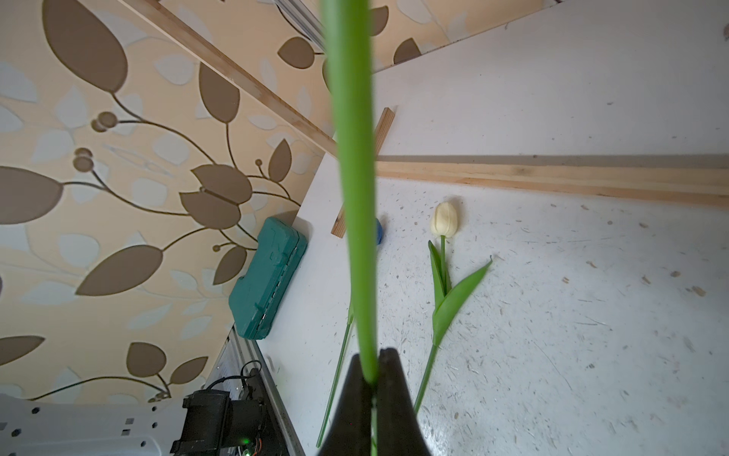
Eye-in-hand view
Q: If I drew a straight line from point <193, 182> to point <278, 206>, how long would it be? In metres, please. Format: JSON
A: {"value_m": 0.208}
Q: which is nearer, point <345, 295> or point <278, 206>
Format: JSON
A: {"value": "point <345, 295>"}
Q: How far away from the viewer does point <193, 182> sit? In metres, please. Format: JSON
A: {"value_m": 0.602}
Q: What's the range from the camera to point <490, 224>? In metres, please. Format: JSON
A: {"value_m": 0.308}
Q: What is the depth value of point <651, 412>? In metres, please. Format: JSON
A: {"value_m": 0.179}
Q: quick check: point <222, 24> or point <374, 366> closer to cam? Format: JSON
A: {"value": "point <374, 366>"}
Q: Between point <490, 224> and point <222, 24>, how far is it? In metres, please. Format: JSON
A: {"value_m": 0.685}
